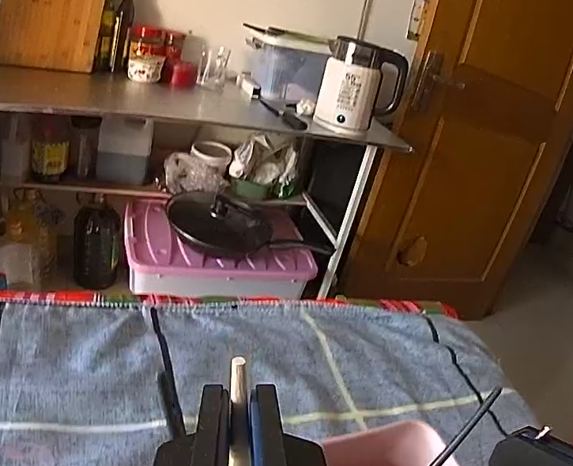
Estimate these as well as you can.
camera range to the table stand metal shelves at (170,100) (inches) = 46
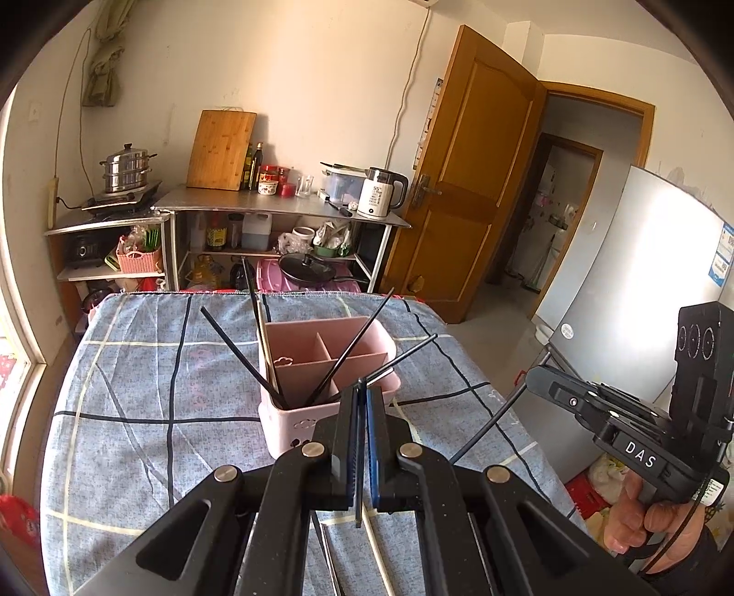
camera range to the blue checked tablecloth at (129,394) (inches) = 11
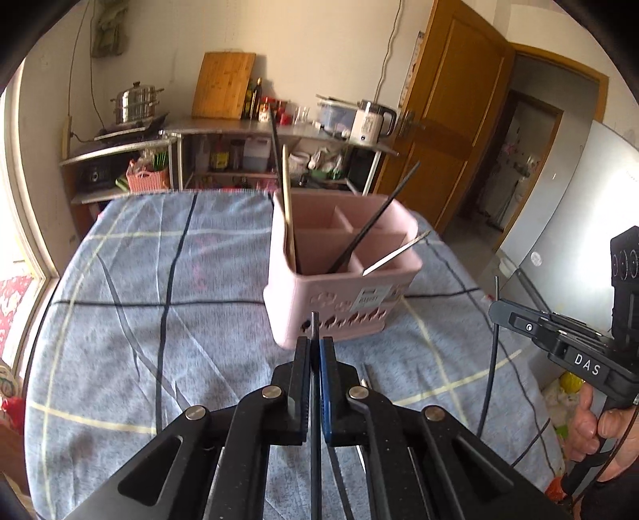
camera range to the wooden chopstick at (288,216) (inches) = 8
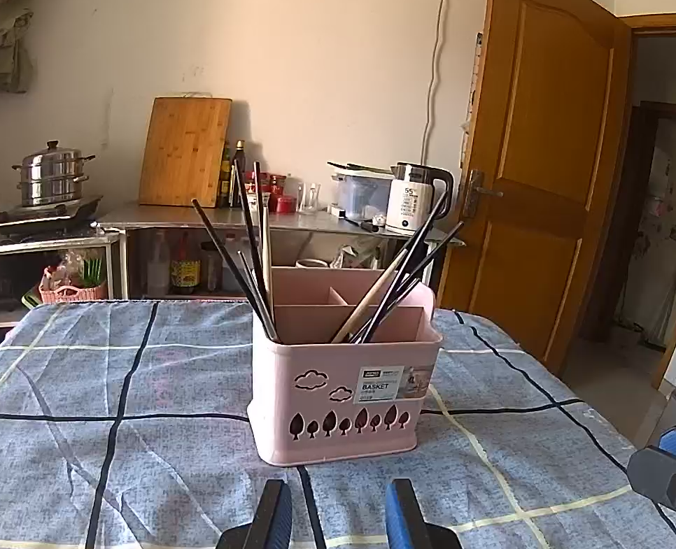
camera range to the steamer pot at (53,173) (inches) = 47
